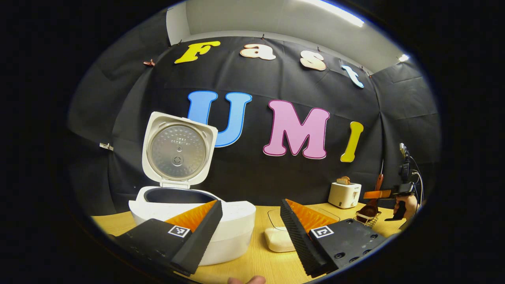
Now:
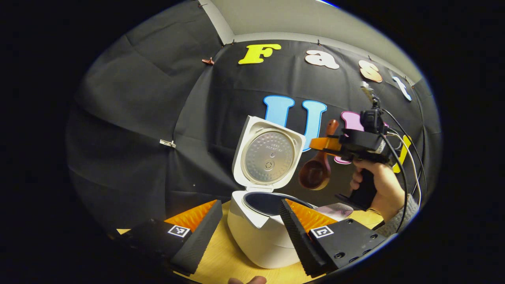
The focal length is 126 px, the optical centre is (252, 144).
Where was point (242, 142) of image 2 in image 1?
[145, 138]
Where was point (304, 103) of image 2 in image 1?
[228, 95]
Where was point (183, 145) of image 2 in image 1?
[120, 148]
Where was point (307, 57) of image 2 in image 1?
[242, 51]
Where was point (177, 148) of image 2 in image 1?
[115, 151]
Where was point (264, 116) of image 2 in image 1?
[187, 112]
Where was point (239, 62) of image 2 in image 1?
[175, 62]
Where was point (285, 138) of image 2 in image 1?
[191, 131]
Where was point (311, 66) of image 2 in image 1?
[244, 58]
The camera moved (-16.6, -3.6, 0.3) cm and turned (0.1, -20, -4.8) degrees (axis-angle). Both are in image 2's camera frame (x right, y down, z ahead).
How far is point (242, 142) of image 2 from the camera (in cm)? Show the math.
Same point in image 1: (145, 138)
Lens distortion: too large to triangulate
Depth by eye ≈ 35.5 cm
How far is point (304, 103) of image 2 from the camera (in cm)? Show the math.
Same point in image 1: (228, 95)
Lens distortion: too large to triangulate
Depth by eye ≈ 59.5 cm
